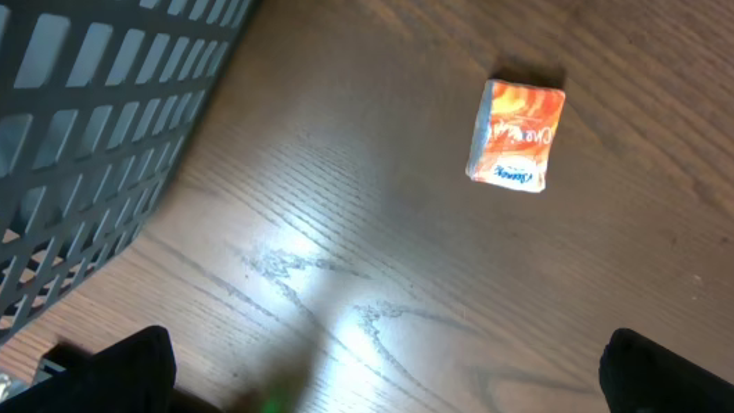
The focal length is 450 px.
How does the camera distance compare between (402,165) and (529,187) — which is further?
(402,165)

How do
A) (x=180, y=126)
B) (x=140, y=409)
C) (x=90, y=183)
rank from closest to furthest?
(x=140, y=409) < (x=90, y=183) < (x=180, y=126)

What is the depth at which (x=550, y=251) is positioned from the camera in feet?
1.18

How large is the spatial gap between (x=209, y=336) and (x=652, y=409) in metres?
0.39

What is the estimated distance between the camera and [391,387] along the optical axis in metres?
0.41

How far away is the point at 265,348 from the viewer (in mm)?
410

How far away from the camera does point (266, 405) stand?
1.393ft

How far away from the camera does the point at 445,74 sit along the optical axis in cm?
33.5

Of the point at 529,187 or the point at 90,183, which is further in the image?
the point at 529,187

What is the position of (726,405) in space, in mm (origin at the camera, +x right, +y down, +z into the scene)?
(51, 28, 62)

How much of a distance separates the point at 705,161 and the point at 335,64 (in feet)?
0.96

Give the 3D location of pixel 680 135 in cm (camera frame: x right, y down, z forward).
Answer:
(23.8, -5.4, 32.7)

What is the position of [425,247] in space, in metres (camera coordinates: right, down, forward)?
(0.049, 0.034, 0.371)

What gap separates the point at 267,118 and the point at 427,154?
12.9 centimetres

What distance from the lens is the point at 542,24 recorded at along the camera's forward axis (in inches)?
12.57

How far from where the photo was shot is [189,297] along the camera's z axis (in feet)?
1.33

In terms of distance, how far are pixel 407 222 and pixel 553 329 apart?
6.10 inches

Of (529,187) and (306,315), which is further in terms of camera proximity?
(306,315)

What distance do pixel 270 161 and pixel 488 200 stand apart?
0.582ft

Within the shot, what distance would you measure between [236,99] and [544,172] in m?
0.25

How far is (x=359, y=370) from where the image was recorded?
1.332 feet

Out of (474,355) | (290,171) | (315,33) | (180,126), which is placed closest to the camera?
(180,126)

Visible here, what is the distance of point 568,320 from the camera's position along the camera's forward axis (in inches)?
14.72
